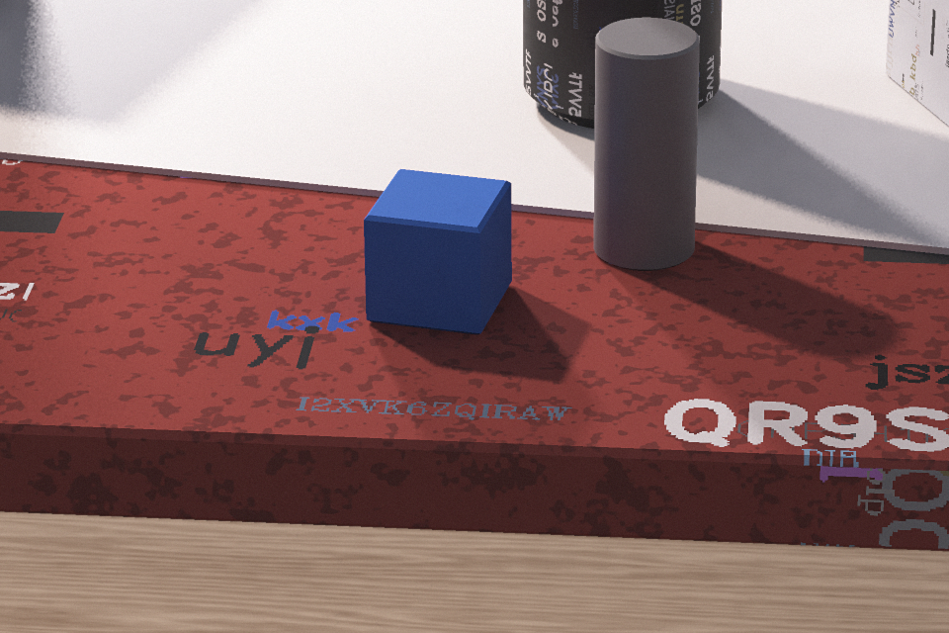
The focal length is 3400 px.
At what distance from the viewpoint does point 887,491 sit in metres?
0.899

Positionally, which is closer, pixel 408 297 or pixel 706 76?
pixel 408 297

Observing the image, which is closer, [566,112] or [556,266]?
[556,266]

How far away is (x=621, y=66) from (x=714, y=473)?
0.132m

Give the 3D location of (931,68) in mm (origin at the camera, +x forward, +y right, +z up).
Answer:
(1082, 145, 79)

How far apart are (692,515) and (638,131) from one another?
0.125 m

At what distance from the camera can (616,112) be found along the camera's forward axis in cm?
97.4

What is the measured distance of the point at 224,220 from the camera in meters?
1.028

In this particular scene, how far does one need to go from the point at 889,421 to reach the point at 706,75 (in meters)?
0.197

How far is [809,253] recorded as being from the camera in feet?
3.295

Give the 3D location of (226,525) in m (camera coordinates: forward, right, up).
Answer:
(2.290, -0.167, -0.141)

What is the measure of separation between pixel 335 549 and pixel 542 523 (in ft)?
4.450

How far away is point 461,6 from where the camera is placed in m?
1.170

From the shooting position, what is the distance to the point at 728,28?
1151mm

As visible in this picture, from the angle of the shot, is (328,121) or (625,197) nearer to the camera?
(625,197)

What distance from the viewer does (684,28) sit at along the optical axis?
3.218 ft

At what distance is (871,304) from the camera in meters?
0.975
